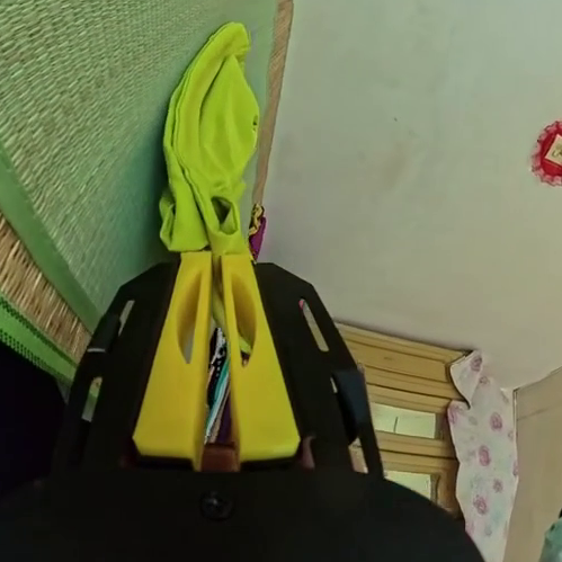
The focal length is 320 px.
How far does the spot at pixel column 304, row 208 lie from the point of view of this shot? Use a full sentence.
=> From the lens, the spot at pixel column 304, row 208 is about 1589 mm away.
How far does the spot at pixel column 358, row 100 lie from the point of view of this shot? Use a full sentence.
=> From the lens, the spot at pixel column 358, row 100 is about 1090 mm away.
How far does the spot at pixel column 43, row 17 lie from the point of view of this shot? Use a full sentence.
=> From the lens, the spot at pixel column 43, row 17 is about 85 mm away.
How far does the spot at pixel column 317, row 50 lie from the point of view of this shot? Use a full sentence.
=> From the lens, the spot at pixel column 317, row 50 is about 953 mm away.
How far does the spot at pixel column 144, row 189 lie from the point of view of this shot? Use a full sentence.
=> From the lens, the spot at pixel column 144, row 189 is about 264 mm away.
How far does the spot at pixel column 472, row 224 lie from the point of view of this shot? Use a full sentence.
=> From the lens, the spot at pixel column 472, row 224 is about 1452 mm away.
